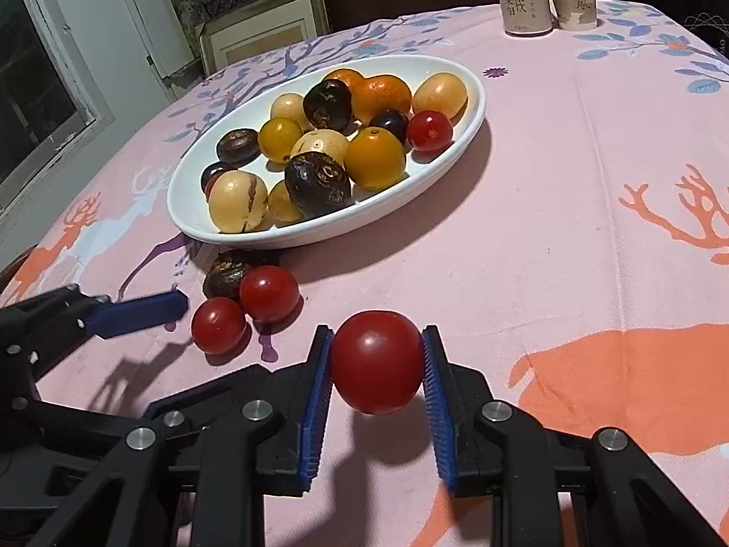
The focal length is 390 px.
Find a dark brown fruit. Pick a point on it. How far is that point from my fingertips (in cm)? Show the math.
Where the fingertips would meet: pixel (382, 347), depth: about 12.9 cm
Dark brown fruit: pixel (317, 183), depth: about 21.4 cm
Ahead = object depth - fingertip depth = 21.4 - 12.9 = 8.5 cm
Right of the fingertips: about -3.5 cm
Down from the fingertips: about -6.8 cm
Total distance = sqrt(ahead^2 + right^2 + down^2) = sqrt(8.5^2 + (-3.5)^2 + (-6.8)^2) = 11.4 cm
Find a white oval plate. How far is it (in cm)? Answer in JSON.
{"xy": [187, 206], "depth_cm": 27.0}
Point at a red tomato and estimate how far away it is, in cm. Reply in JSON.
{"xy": [377, 354], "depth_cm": 10.4}
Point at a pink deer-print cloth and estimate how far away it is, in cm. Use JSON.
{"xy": [637, 249], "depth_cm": 16.2}
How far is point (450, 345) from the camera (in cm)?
16.1
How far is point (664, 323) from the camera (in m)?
0.131
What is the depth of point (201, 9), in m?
1.472
